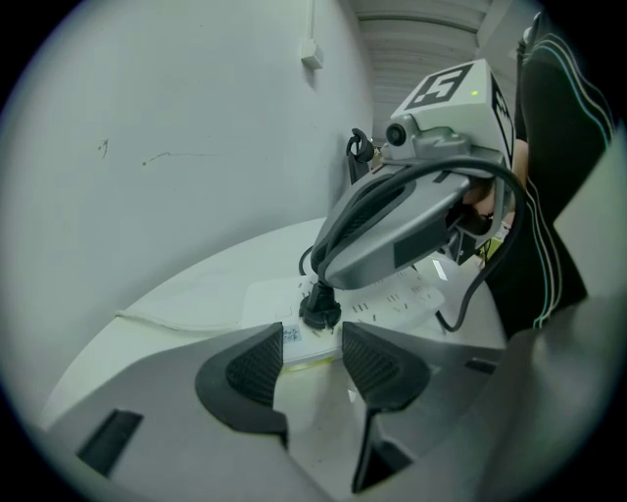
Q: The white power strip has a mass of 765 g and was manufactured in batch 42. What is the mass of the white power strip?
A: 765 g
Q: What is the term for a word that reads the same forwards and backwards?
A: A palindrome
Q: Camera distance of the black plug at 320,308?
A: 11.2 centimeters
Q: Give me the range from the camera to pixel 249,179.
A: 31.4 centimeters
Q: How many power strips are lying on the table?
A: One power strip
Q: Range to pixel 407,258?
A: 7.7 centimeters
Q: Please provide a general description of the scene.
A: A gripper with dark ridged fingertips is positioned over a white table, close to a white power strip. A second grey gripper device, which bears a black and white marker and is held by a person, reaches towards a black plug on the strip. A plain, pale wall stands to the left, and a person in dark clothing with light stripes is partly visible on the right.
